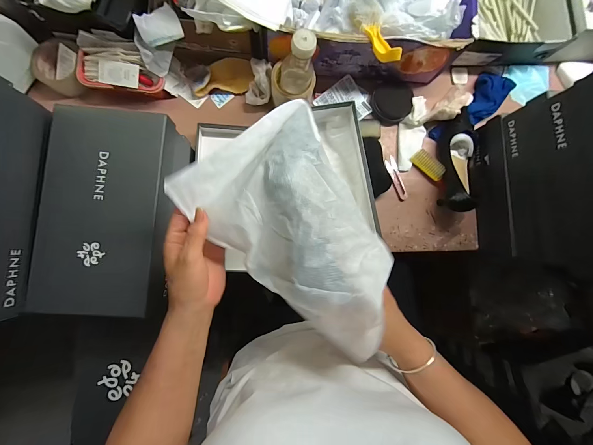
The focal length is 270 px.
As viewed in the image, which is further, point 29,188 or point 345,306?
point 29,188

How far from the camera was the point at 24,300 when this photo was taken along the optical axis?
0.369 meters

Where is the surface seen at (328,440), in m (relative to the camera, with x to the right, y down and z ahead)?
(0.026, 0.179, 0.223)

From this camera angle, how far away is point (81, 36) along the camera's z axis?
20.20 inches

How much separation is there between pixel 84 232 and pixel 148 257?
0.094 m

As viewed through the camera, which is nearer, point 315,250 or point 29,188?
point 315,250

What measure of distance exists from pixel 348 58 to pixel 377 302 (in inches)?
20.22

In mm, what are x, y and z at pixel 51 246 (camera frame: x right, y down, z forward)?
(-343, 33, 381)

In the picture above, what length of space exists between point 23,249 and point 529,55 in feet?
3.319

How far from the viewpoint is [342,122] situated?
1.910 feet

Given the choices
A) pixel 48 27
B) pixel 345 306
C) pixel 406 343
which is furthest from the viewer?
pixel 48 27

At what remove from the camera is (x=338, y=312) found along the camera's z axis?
0.872ft

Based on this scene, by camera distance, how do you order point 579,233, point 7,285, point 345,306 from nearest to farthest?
point 345,306 < point 7,285 < point 579,233

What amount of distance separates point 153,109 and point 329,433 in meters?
0.654

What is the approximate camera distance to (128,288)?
1.268ft

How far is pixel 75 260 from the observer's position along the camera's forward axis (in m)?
0.378

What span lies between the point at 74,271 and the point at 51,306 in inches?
2.12

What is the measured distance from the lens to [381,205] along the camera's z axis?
62.1 cm

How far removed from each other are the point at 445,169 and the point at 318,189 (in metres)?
0.439

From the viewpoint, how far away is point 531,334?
99.0cm

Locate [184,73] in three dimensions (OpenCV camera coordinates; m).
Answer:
(-0.248, -0.329, 0.602)

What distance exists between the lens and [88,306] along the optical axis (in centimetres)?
37.5

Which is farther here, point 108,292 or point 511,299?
point 511,299
